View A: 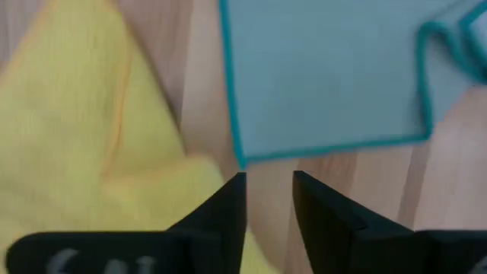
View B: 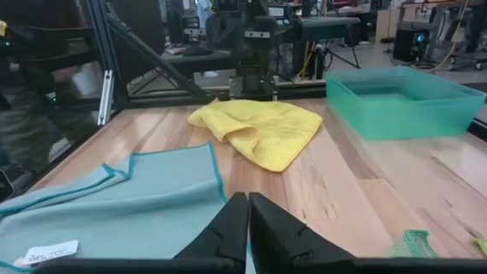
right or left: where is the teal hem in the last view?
left
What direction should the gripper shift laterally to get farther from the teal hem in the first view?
left
